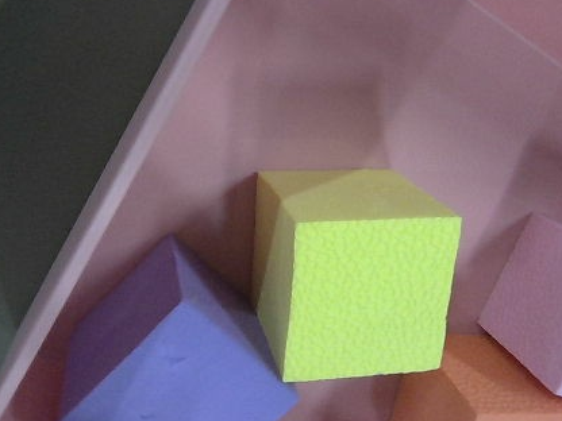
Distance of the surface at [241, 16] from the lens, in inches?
That's 9 in.
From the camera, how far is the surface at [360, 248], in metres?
That's 0.21 m.
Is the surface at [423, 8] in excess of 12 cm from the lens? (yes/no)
Yes
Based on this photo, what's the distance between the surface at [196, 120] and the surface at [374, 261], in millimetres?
approx 91 mm
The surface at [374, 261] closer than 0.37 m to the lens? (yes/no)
Yes
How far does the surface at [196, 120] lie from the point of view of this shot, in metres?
Looks like 0.25 m.
